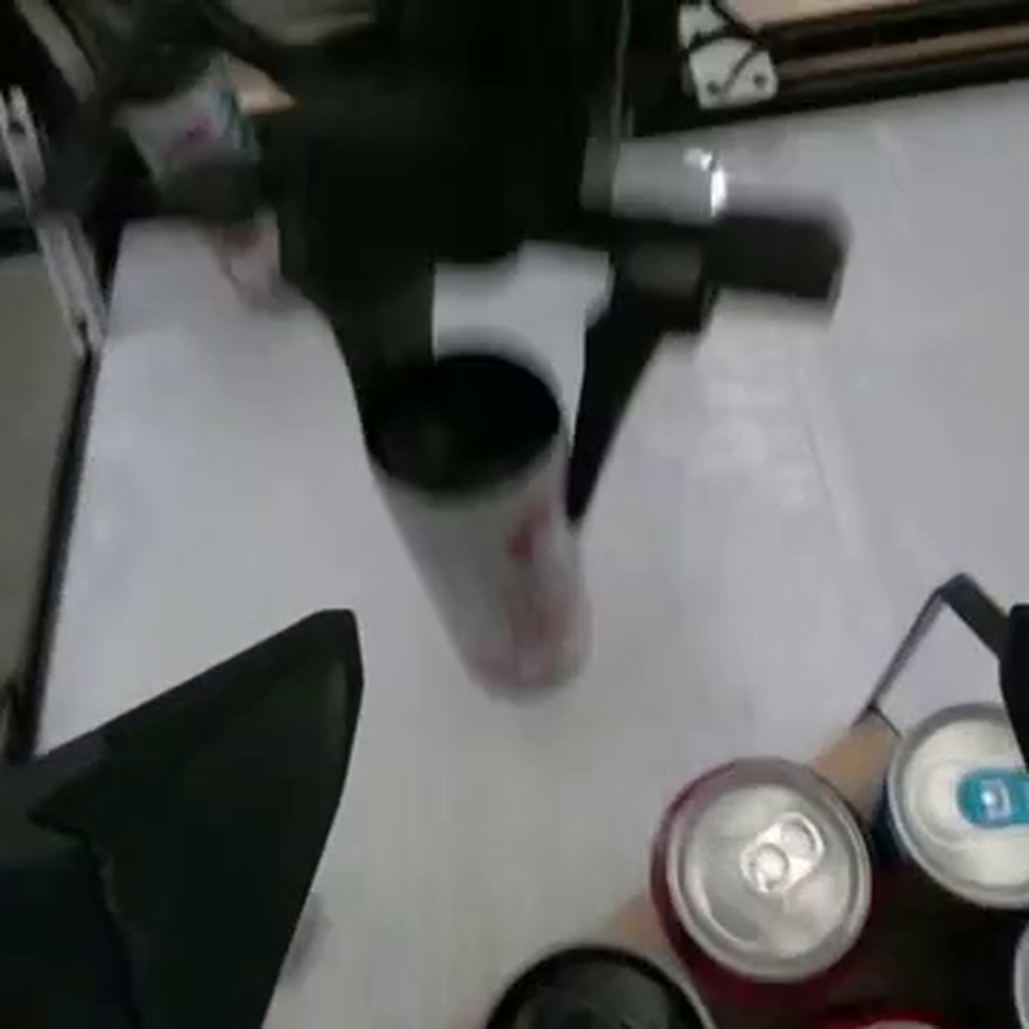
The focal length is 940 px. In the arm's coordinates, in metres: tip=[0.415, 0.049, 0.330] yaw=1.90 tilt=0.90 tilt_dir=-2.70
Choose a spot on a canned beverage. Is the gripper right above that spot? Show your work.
Canned beverage: pixel (758, 887)
Spot straight below the gripper: (711, 896)
Offset right in the picture ≈ 0.013 m
Offset up in the picture ≈ 0.002 m
Picture right, in the arm's axes = (cos(yaw), sin(yaw)) = (cos(1.90), sin(1.90)) = (-0.323, 0.946)
Picture up, in the arm's axes = (-sin(yaw), cos(yaw)) = (-0.946, -0.323)
Move = offset right × picture right + offset up × picture up = 0.013 × (-0.323, 0.946) + 0.002 × (-0.946, -0.323) = (-0.006, 0.012) m
New position = tip + move = (0.415, 0.049) + (-0.006, 0.012) = (0.409, 0.061) m
Distance to move = √((-0.006)² + 0.012²) = 0.013 m
Lined up (within 0.02 m)? 0.013 < 0.02, so yes
